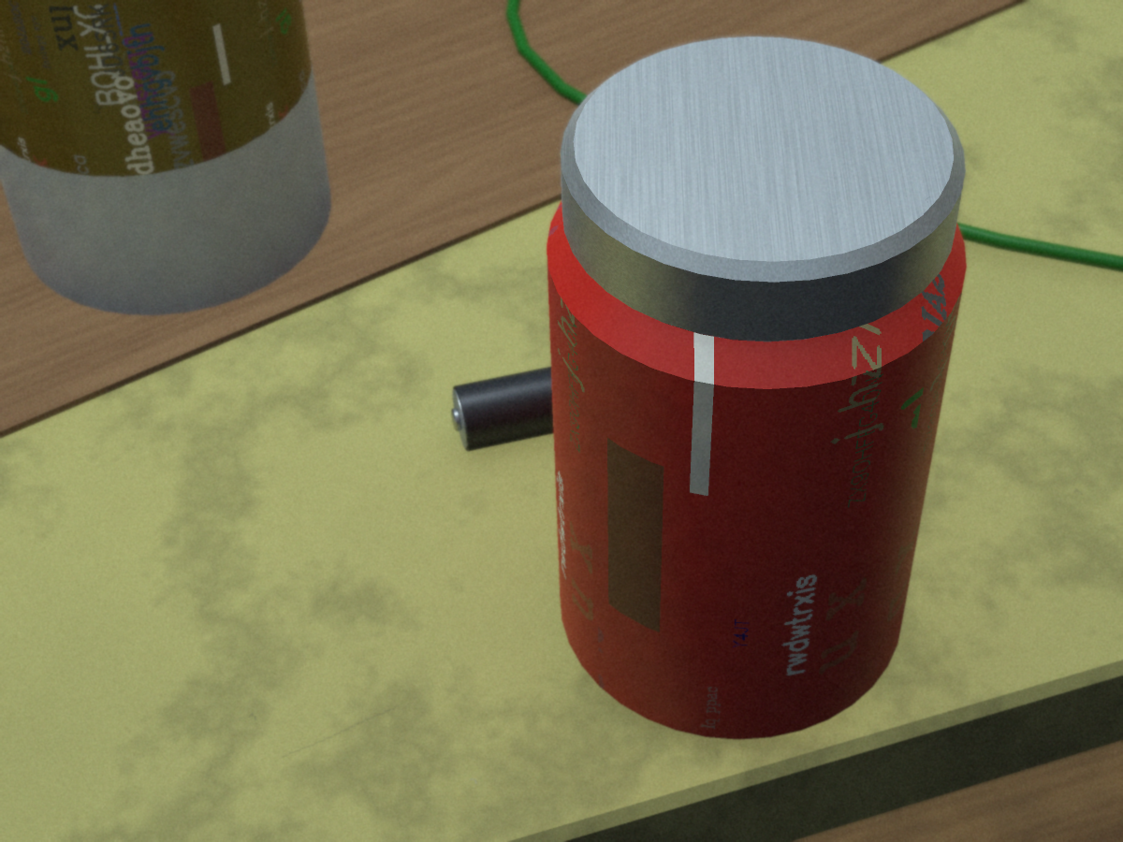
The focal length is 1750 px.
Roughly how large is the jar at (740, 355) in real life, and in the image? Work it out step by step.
Actual span ~ 12.3 cm
Endpoints: (685, 732), (788, 38)
Apparent span = sqrt((788 - 685)**2 + (732 - 38)**2) = 702 px
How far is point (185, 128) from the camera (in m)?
0.37
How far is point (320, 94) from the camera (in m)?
0.47
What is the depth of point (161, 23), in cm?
35.5
